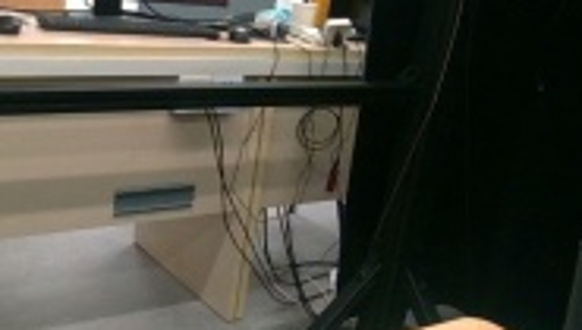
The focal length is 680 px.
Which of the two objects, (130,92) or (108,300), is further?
(108,300)

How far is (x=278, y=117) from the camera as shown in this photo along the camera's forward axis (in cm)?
172.0

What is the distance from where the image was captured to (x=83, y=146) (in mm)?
1427

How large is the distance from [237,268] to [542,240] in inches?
28.45

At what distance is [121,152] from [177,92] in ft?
1.267

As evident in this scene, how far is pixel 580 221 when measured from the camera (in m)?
1.515

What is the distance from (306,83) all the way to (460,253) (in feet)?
2.077

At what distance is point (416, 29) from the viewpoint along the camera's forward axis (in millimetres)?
1487

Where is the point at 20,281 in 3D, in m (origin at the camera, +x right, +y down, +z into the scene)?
(-0.787, 0.338, 1.871)

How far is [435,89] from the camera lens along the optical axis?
1.482m

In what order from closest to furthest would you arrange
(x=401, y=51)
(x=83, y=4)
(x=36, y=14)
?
(x=401, y=51) < (x=36, y=14) < (x=83, y=4)

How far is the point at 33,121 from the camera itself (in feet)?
4.392

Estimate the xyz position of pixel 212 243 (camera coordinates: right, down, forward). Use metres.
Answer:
(-0.222, 0.220, 1.884)

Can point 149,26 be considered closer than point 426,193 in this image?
No

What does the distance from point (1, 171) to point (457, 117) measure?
3.177ft

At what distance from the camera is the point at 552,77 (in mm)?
1545

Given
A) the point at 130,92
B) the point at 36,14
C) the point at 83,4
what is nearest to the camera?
the point at 130,92

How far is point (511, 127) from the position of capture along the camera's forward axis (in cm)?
162.1

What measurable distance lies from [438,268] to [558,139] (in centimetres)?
38.9

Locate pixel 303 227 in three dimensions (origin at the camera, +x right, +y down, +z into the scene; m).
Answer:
(0.036, 0.227, 2.474)

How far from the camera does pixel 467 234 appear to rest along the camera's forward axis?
168.8cm

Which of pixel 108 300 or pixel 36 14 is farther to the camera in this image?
pixel 108 300

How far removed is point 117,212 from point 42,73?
39.1cm
